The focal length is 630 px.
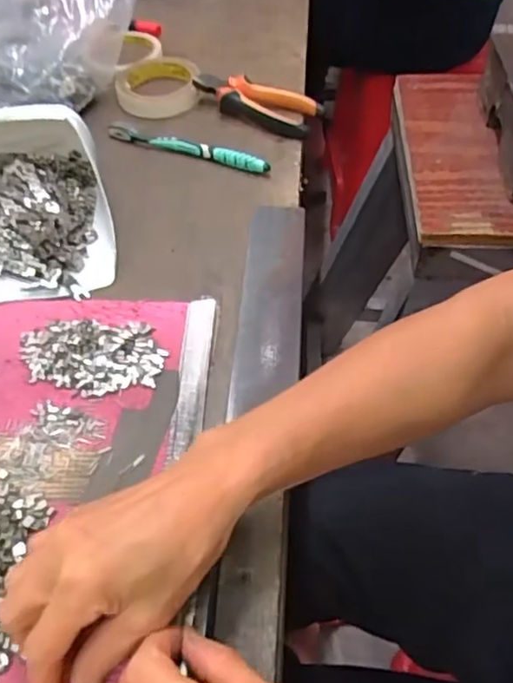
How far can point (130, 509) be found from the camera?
319 millimetres

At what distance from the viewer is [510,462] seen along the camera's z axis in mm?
788

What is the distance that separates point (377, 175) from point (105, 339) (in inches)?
21.56

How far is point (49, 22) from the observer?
632 millimetres

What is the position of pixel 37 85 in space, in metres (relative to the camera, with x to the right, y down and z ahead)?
(-0.226, -0.264, 0.623)

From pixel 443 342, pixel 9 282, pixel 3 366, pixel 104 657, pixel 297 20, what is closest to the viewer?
pixel 104 657

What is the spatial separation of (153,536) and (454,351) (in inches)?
7.64

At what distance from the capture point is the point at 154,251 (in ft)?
1.817

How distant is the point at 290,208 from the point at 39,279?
229mm

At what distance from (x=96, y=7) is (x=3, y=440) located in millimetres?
474

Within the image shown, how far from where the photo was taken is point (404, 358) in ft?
1.207

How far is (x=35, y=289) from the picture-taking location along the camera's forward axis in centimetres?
51.5

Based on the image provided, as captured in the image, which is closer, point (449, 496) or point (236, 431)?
point (236, 431)

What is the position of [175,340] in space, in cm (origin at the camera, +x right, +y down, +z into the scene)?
(-6.1, -0.2, 47.6)

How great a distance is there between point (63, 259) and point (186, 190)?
0.473ft

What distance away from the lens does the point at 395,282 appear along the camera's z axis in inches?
44.03

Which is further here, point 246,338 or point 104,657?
point 246,338

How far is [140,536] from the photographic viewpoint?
0.308m

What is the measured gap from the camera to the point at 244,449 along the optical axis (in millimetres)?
339

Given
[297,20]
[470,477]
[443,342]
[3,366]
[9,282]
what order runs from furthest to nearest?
[297,20]
[470,477]
[9,282]
[3,366]
[443,342]

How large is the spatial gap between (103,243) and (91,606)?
0.325 m

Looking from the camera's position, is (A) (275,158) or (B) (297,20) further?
(B) (297,20)

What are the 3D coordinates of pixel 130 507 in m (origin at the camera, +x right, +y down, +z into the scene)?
(-0.062, 0.081, 0.320)
